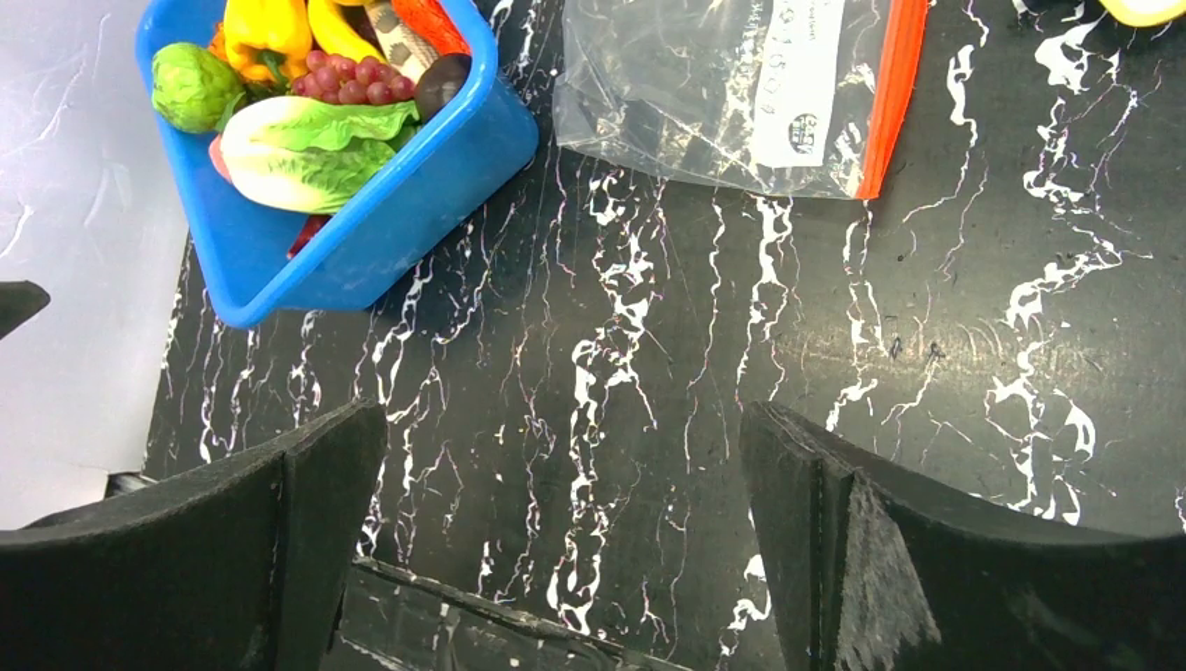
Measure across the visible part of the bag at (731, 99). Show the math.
Physical size: about 24.0 cm
Edges: (554, 99), (908, 99)
Size in pixels = 908 - 554 = 354 px
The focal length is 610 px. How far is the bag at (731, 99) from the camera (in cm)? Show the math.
Depth = focal length * physical size / size in pixels = 610 * 24.0 / 354 = 41.4 cm
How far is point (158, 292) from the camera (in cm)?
74.1
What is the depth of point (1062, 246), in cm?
34.4
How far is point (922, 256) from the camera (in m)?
0.376
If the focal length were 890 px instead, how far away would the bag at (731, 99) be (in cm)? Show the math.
Depth = focal length * physical size / size in pixels = 890 * 24.0 / 354 = 60.3 cm
